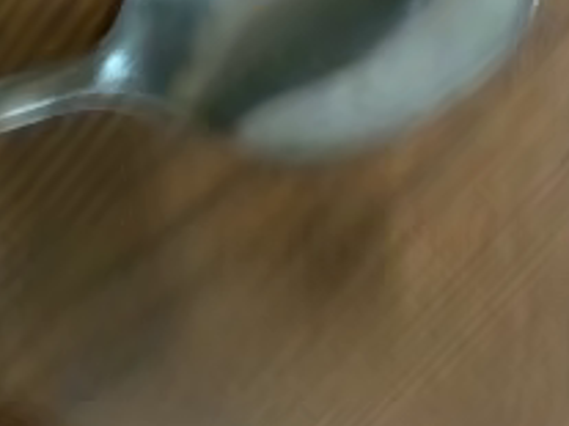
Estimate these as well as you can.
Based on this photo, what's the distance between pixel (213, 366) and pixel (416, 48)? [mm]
About 67 millimetres, straight-line.
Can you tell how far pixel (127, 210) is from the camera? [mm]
155 millimetres.
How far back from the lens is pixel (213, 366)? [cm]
Estimated at 16.3 centimetres.
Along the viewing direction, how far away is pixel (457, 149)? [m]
Its depth is about 0.146 metres.
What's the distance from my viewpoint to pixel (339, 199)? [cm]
Its depth is about 15.1 centimetres.
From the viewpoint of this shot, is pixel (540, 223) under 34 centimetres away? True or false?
true
